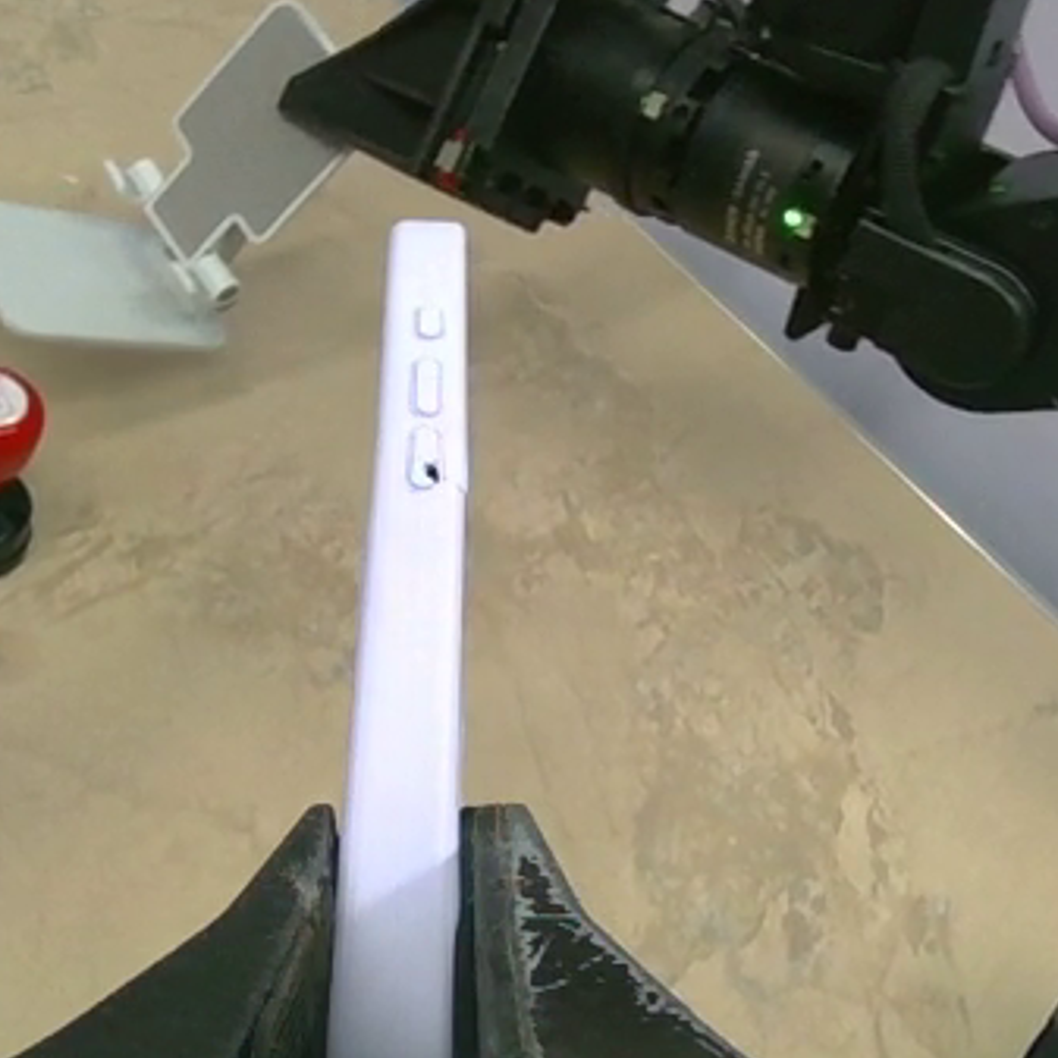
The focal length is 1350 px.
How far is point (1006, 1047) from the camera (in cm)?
52.4
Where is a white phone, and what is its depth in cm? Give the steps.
Position in the image: (400, 798)
Edges: (348, 782), (458, 783)
Size in the image = sqrt((458 - 348)^2 + (783 - 782)^2) = 110 px
True size ≈ 1.1 cm
Depth = focal length * true size / size in the image = 1350 * 1.1 / 110 = 13.5 cm
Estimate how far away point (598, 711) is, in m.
0.55
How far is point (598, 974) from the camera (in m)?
0.10
